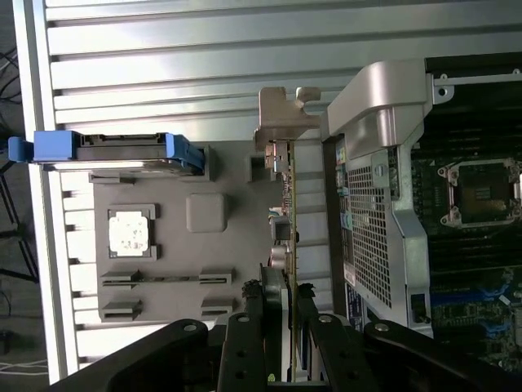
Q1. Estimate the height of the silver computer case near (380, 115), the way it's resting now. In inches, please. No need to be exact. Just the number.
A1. 7

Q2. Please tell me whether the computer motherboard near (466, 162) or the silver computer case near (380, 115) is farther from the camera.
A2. computer motherboard

